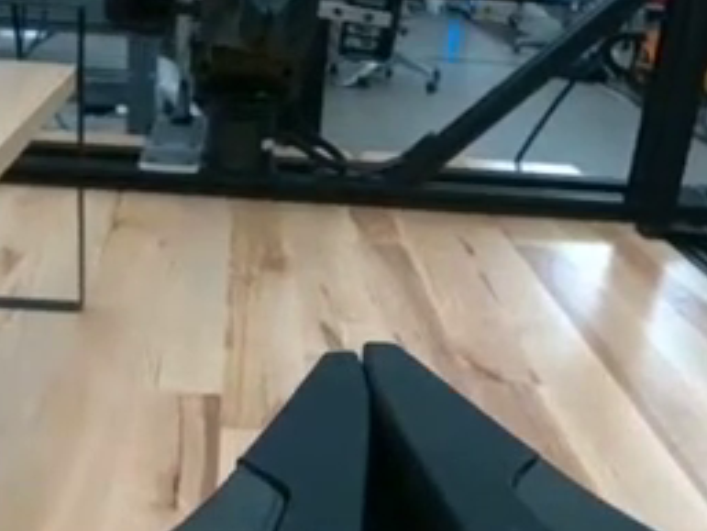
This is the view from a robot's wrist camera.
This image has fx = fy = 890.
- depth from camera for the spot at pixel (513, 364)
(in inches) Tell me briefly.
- The camera sees the spot at pixel (513, 364) at a depth of 20.5 inches.
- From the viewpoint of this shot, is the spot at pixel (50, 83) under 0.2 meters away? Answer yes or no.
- No
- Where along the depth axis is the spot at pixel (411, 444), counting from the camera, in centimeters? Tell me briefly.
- The estimated depth of the spot at pixel (411, 444) from the camera is 7.9 centimeters.
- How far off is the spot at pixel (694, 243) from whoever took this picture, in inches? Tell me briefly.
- In this image, the depth of the spot at pixel (694, 243) is roughly 30.4 inches.
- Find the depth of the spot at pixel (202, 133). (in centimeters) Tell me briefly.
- In this image, the depth of the spot at pixel (202, 133) is roughly 83.3 centimeters.
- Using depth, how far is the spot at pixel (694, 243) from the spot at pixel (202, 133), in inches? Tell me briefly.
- Going straight from the spot at pixel (694, 243) to the spot at pixel (202, 133) covers 17.5 inches.
